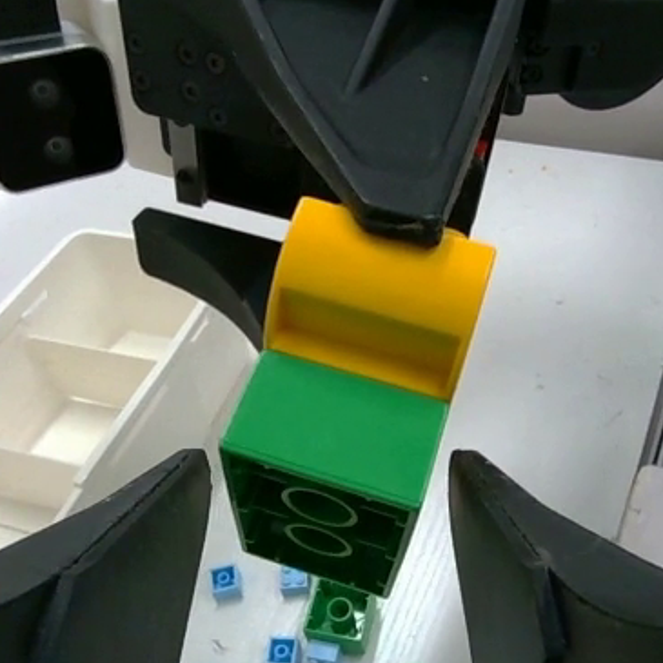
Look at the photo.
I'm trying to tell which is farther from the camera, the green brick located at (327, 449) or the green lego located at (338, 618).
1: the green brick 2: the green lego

2

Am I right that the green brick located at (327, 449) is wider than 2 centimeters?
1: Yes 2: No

1

